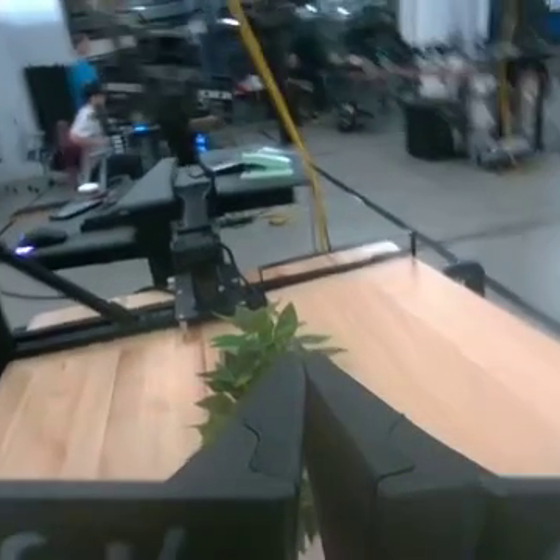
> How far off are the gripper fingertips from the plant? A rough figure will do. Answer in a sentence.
The distance from the fingertips to the plant is 13 inches.
